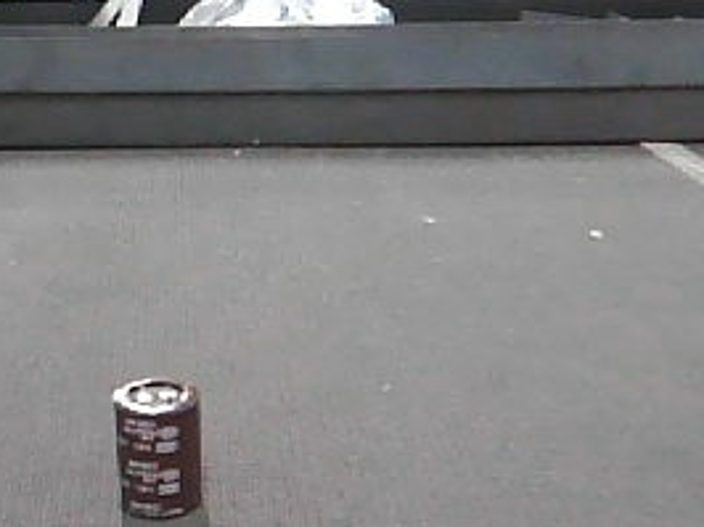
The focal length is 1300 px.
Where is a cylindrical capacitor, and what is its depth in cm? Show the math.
Pixel: (160, 438)
Opposite edges: (157, 380), (157, 517)
Span in pixels = 517 − 380 = 137 px
Actual span ≈ 4.9 cm
Depth = focal length × actual span / span in pixels = 1300 × 4.9 / 137 = 46.5 cm
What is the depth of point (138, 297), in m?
0.64
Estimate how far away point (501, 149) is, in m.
0.90
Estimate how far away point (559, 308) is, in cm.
62.5
